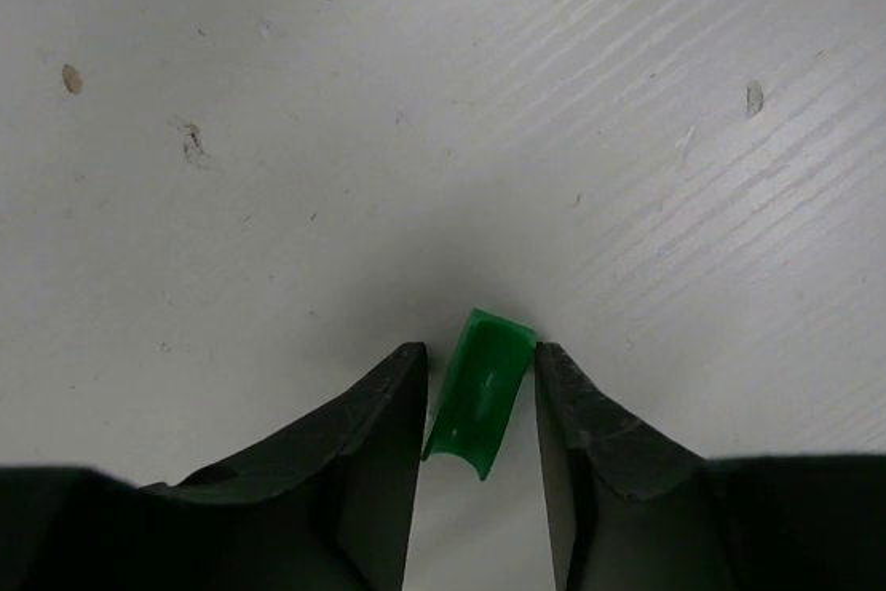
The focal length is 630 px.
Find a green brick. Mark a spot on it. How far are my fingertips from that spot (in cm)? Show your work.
Where the fingertips would meet: at (476, 355), depth: about 14.9 cm
Green brick: at (484, 409), depth: about 14.3 cm
Ahead = object depth - fingertip depth = 14.3 - 14.9 = -0.6 cm
Right of the fingertips: about 0.2 cm
Down from the fingertips: about 1.2 cm
Distance = sqrt(ahead^2 + right^2 + down^2) = sqrt((-0.6)^2 + 0.2^2 + 1.2^2) = 1.4 cm
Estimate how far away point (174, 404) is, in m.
0.15
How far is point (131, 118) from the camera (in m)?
0.13
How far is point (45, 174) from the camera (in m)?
0.14
